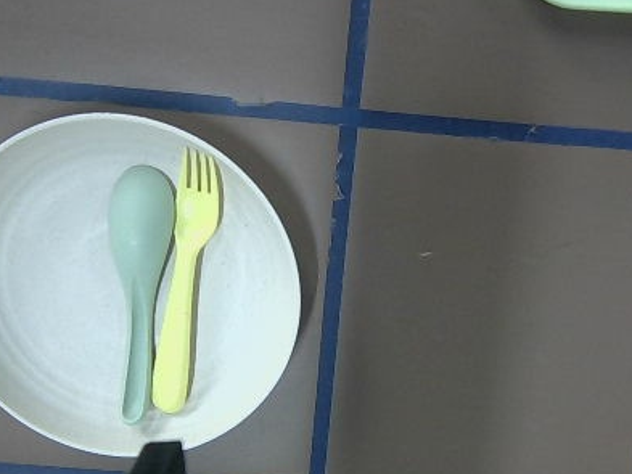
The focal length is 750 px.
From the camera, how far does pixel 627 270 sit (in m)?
0.425

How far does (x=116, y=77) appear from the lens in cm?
41.2

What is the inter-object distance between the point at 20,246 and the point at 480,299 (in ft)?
0.871

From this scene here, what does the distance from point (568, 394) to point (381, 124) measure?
0.654 ft

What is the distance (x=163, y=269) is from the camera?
43.4 cm

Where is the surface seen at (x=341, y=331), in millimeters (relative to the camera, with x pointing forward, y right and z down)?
(445, 15, 56)

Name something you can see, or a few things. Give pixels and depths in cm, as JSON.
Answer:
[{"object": "plate", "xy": [23, 296], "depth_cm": 44.4}]

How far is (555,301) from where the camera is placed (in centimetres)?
43.2

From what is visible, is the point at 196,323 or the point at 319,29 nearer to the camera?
the point at 319,29

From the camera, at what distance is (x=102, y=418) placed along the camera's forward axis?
45.0 centimetres

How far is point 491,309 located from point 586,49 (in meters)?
0.152

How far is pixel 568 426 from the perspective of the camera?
45.2cm

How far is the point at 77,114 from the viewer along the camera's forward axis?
1.376 ft

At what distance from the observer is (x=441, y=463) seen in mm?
462

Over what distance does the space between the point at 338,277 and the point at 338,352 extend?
48 millimetres

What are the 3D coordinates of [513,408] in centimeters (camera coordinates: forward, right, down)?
(45.0, 12.1, 10.5)

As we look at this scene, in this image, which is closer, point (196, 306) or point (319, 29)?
point (319, 29)
